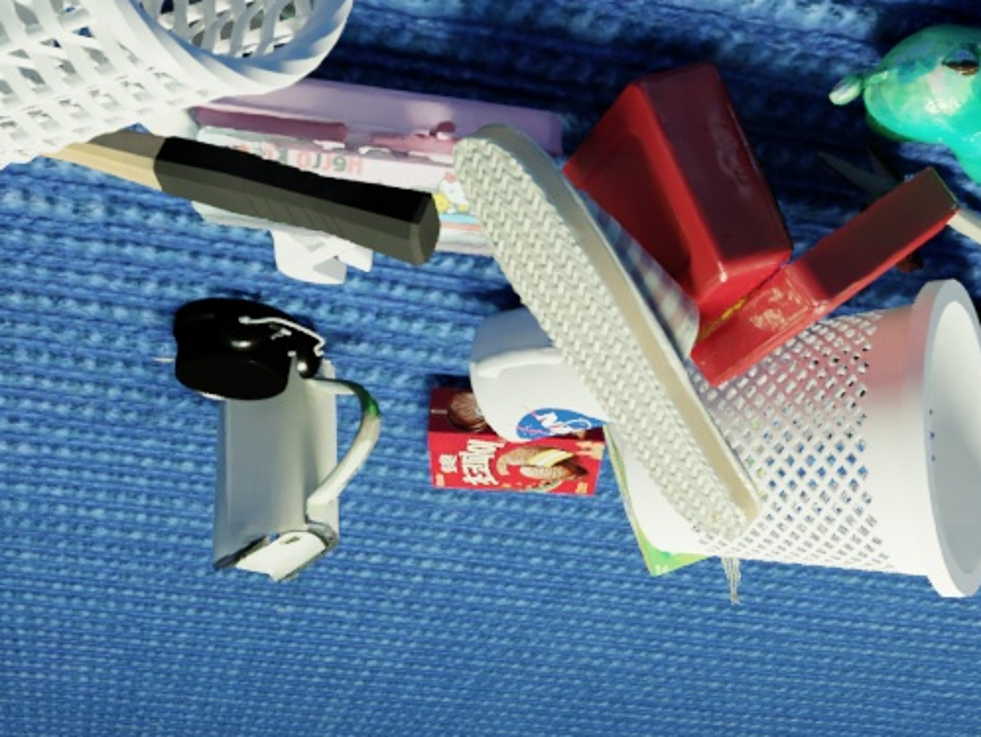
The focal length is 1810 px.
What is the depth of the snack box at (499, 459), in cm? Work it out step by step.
Edges: (427, 435), (604, 444)
Actual span ≈ 14.1 cm
Span in pixels = √((604 - 427)² + (444 - 435)²) = 177 px
Distance = focal length × actual span / span in pixels = 1810 × 14.1 / 177 = 144.2 cm
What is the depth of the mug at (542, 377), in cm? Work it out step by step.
Edges: (486, 317), (577, 432)
Actual span ≈ 10.0 cm
Span in pixels = √((577 - 486)² + (432 - 317)²) = 147 px
Distance = focal length × actual span / span in pixels = 1810 × 10.0 / 147 = 123.1 cm
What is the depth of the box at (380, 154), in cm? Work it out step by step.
Edges: (202, 105), (561, 154)
Actual span ≈ 20.5 cm
Span in pixels = √((561 - 202)² + (154 - 105)²) = 362 px
Distance = focal length × actual span / span in pixels = 1810 × 20.5 / 362 = 102.5 cm
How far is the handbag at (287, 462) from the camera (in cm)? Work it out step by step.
Edges: (294, 370), (294, 574)
Actual span ≈ 14.8 cm
Span in pixels = 574 - 370 = 204 px
Distance = focal length × actual span / span in pixels = 1810 × 14.8 / 204 = 131.3 cm
